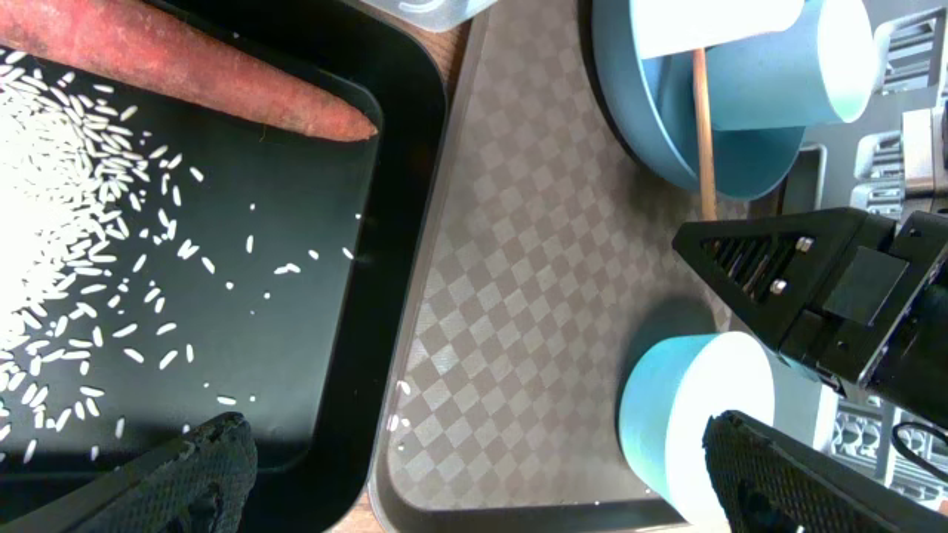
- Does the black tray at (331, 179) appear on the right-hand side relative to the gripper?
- No.
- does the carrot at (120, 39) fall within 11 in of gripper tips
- Yes.
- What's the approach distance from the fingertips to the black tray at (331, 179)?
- 12.3 cm.
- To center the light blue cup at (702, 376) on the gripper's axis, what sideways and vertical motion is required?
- 13.0 cm right, then 10.5 cm down.
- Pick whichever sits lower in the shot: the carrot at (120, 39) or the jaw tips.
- The jaw tips.
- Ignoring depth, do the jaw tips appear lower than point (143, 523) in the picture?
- No.
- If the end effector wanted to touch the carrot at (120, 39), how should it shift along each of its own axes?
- 10.5 cm left, then 7.1 cm up, then 8.6 cm forward.
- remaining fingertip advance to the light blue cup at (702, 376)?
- 14.9 cm.
